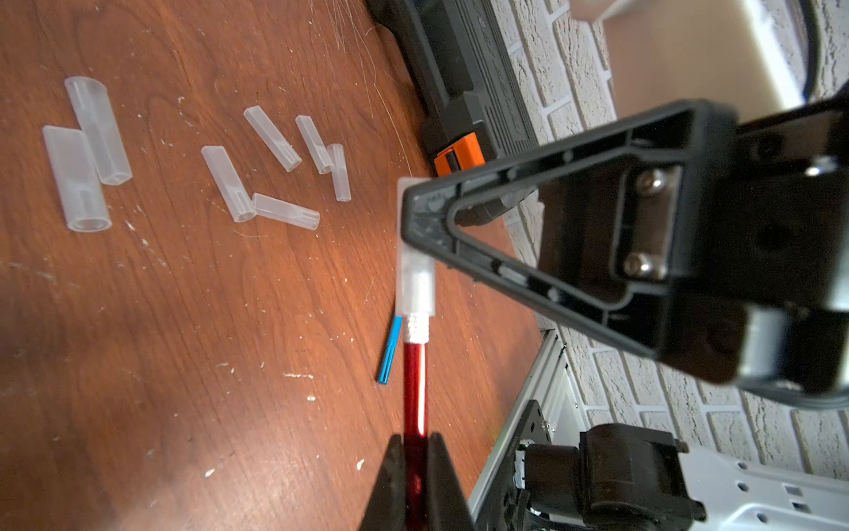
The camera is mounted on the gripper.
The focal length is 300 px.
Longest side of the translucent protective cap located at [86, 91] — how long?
My estimate is 4.8 centimeters.
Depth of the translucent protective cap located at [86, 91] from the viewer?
I'd estimate 13.2 centimeters.
